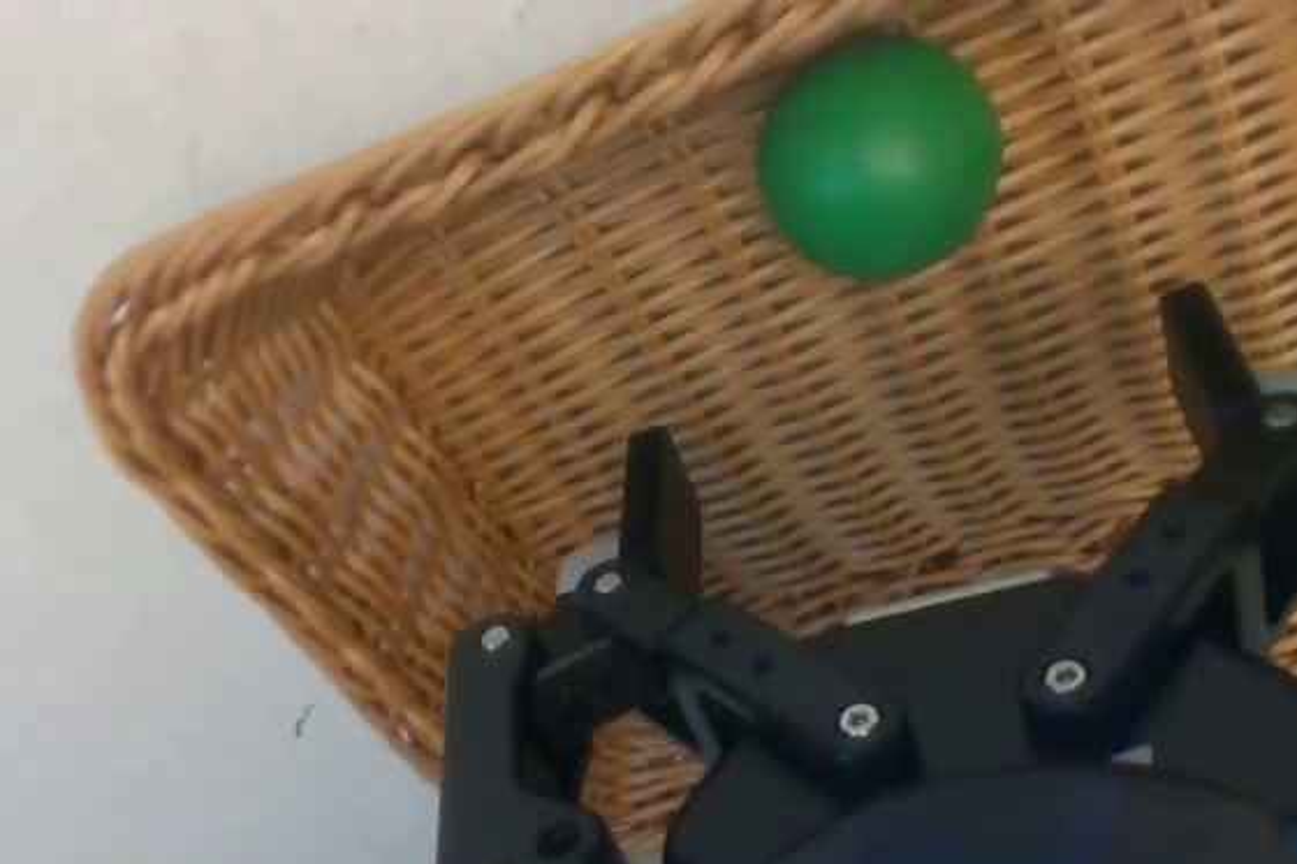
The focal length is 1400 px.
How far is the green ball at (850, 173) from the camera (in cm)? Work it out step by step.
True span: about 4.2 cm
Edges: (773, 212), (990, 103)
Apparent span = sqrt((990 - 773)^2 + (212 - 103)^2) = 243 px
Depth = focal length * true span / apparent span = 1400 * 4.2 / 243 = 24.2 cm
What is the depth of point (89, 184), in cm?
31.2
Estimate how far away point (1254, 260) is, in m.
0.30
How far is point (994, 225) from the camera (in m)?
0.29
